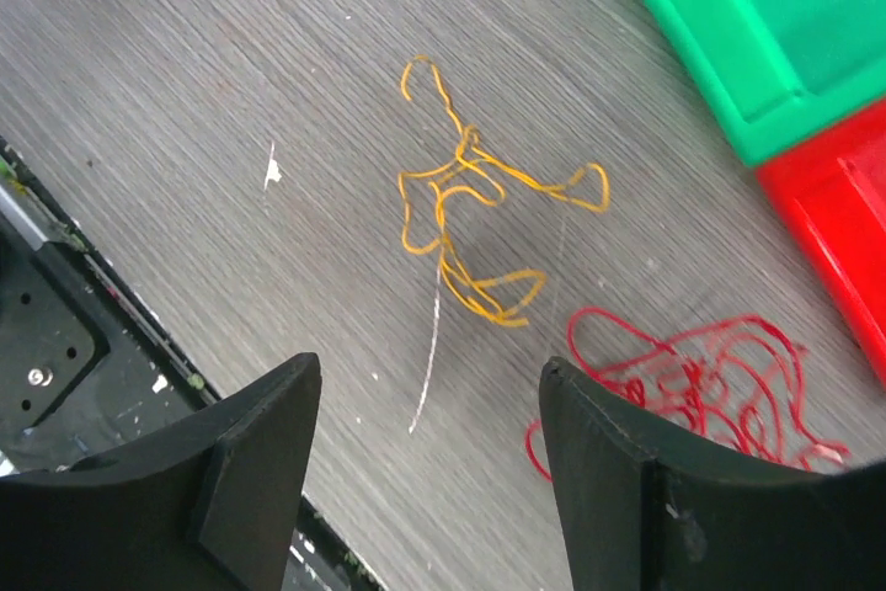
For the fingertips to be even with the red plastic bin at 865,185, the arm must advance 6.1cm.
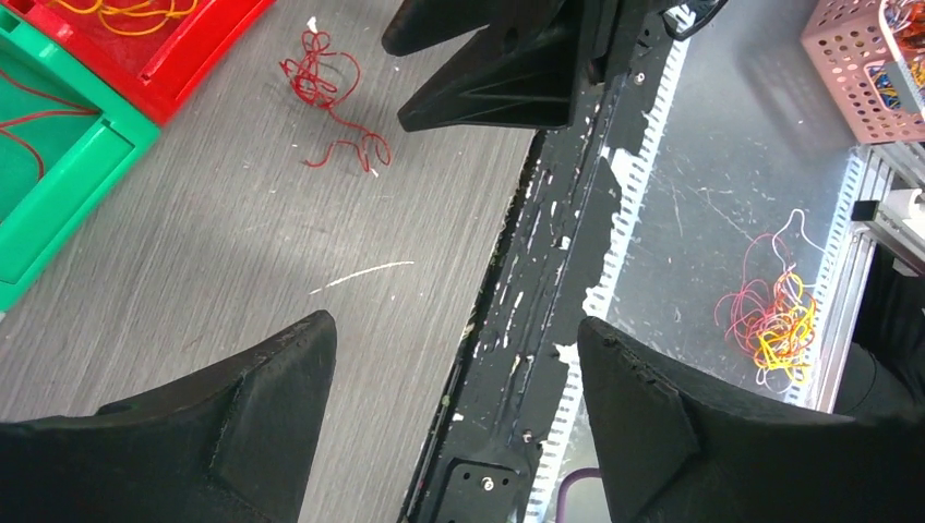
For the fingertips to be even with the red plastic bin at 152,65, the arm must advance 15.1cm.
